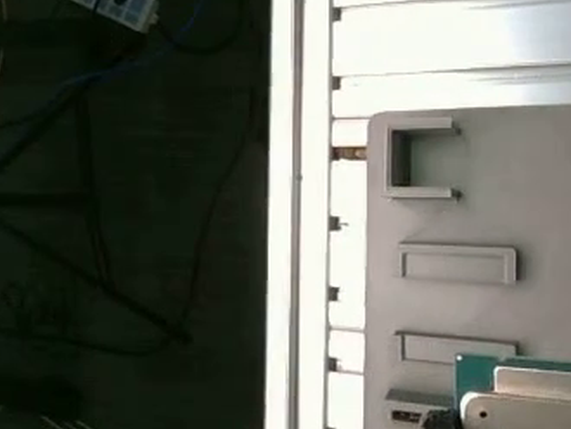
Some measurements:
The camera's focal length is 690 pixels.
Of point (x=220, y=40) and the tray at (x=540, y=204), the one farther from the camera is point (x=220, y=40).
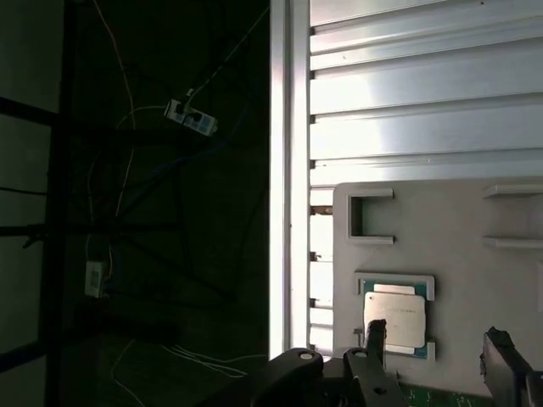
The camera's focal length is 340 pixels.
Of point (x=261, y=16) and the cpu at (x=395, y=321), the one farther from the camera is point (x=261, y=16).
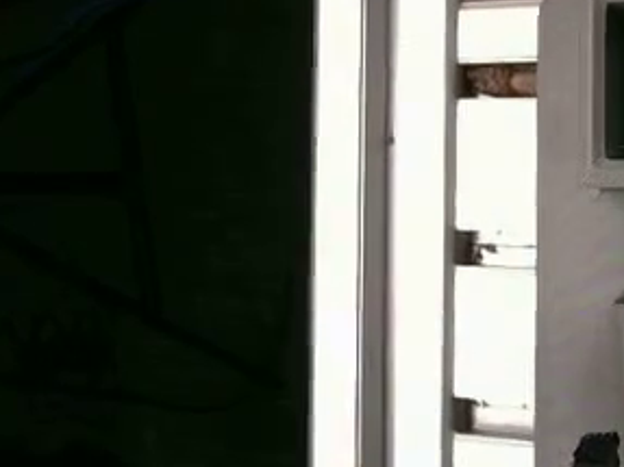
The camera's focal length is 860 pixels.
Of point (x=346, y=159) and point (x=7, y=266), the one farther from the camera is point (x=7, y=266).
